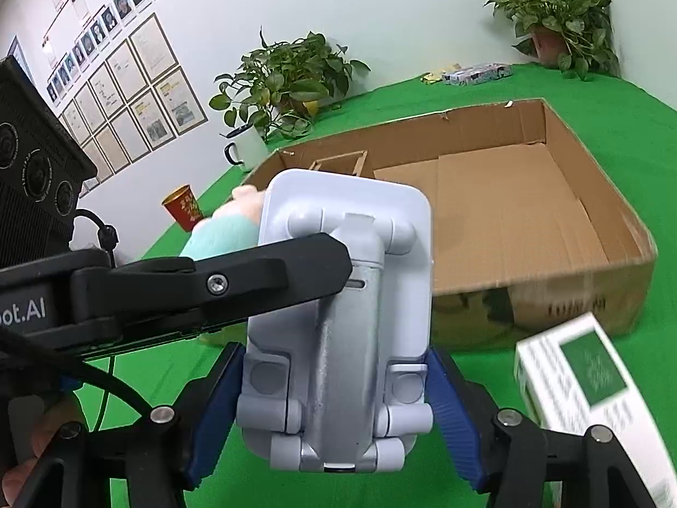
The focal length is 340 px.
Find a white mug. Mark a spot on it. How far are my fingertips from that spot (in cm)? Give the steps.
Where the fingertips would meet: pixel (338, 351), depth ≈ 12.9 cm
White mug: pixel (245, 152), depth ≈ 79.7 cm
Forward = object depth - fingertip depth = 79.7 - 12.9 = 66.8 cm
Right of the fingertips ≈ -22.7 cm
Down from the fingertips ≈ -30.3 cm
Straight-line distance = √(forward² + right² + down²) = √(66.8² + (-22.7)² + (-30.3)²) = 76.8 cm
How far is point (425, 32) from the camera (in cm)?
95.6
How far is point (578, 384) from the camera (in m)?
0.14
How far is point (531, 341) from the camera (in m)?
0.18
